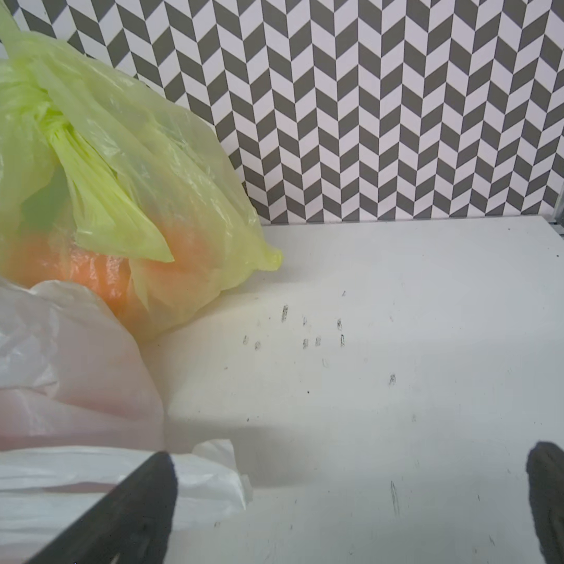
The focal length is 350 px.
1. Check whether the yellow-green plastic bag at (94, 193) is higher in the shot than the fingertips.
Yes.
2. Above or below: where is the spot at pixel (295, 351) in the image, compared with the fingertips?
The spot at pixel (295, 351) appears above the fingertips in the image.
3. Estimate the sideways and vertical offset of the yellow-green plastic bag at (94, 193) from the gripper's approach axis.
The sideways and vertical offset from the gripper's axis to the yellow-green plastic bag at (94, 193) is 14.7 cm left and 2.9 cm up.
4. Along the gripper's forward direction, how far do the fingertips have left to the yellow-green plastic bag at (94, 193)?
About 14.7 cm.
